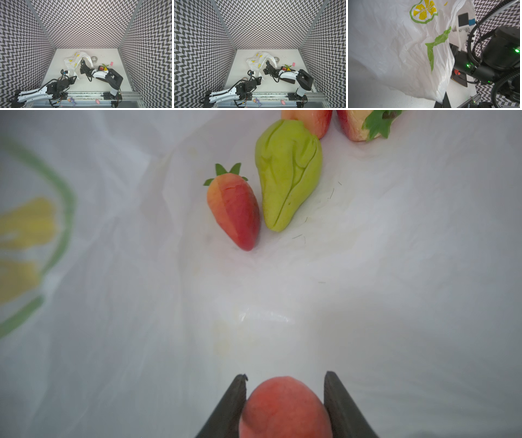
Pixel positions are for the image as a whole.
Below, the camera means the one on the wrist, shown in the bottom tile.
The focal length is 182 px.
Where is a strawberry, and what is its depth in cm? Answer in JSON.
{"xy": [234, 209], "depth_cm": 17.0}
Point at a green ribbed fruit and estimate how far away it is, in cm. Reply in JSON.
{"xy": [288, 175], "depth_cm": 16.8}
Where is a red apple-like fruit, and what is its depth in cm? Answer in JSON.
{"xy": [283, 407], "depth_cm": 7.3}
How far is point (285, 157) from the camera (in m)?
0.164
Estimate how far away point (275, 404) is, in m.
0.075
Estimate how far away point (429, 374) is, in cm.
13.0
